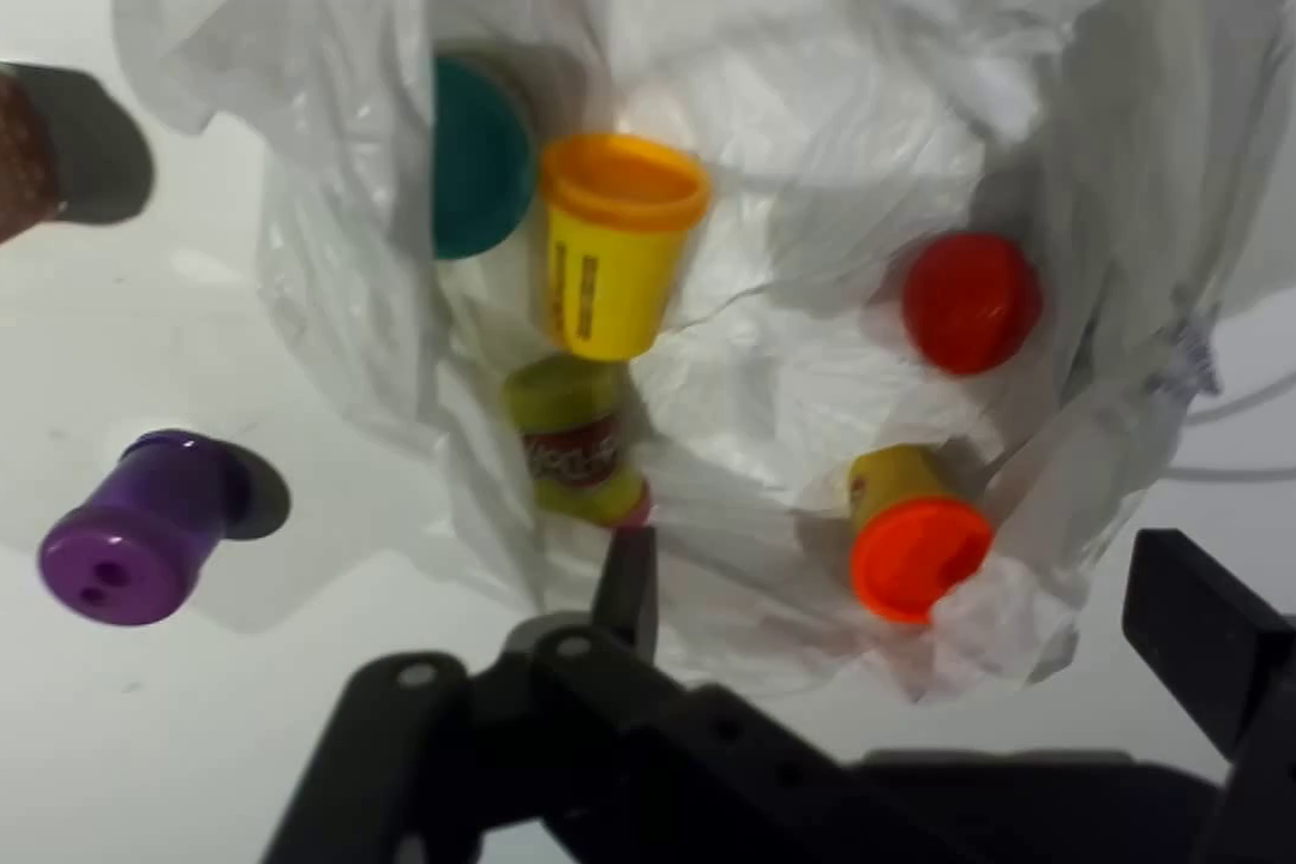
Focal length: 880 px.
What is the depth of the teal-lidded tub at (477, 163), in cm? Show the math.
Actual size: about 4.4 cm
Opposite edges: (482, 252), (486, 73)
Size in the image = sqrt((486 - 482)^2 + (252 - 73)^2) = 179 px
Depth = focal length * actual size / size in the image = 880 * 4.4 / 179 = 21.6 cm
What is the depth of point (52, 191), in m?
0.264
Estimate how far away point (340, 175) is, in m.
0.179
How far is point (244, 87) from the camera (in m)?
0.177
